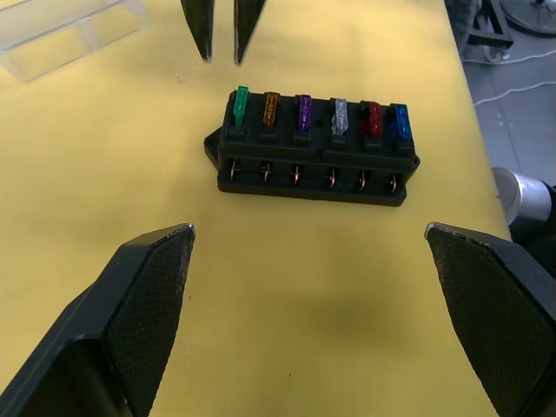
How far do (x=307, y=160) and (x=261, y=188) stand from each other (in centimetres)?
2.7

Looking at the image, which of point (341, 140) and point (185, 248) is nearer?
point (185, 248)

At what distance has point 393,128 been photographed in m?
0.170

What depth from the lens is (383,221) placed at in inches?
7.19

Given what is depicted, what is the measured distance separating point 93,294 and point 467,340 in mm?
82

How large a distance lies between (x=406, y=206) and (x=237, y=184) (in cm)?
9.1

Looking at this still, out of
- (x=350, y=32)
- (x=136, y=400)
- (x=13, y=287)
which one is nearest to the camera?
(x=136, y=400)

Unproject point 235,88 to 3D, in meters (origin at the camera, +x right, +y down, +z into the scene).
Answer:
(-0.028, -0.073, 0.211)

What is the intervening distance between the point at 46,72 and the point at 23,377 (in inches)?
8.48

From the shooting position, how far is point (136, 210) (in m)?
0.169

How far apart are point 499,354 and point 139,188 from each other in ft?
0.534

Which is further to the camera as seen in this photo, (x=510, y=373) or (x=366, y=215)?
(x=366, y=215)

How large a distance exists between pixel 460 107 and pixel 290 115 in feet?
0.456

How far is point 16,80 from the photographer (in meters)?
0.202

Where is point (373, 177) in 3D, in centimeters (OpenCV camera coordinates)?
(4.7, -1.5, 17.3)

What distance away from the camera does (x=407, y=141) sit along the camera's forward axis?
164mm

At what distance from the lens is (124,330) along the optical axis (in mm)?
60

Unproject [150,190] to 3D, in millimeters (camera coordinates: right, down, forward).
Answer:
(-67, -8, 177)

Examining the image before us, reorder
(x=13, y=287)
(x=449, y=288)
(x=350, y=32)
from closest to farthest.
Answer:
(x=449, y=288), (x=13, y=287), (x=350, y=32)

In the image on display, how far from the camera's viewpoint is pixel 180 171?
0.604 ft

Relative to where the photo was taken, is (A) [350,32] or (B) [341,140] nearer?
(B) [341,140]

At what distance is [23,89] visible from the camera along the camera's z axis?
0.657ft

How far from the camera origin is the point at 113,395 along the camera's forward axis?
0.061 metres
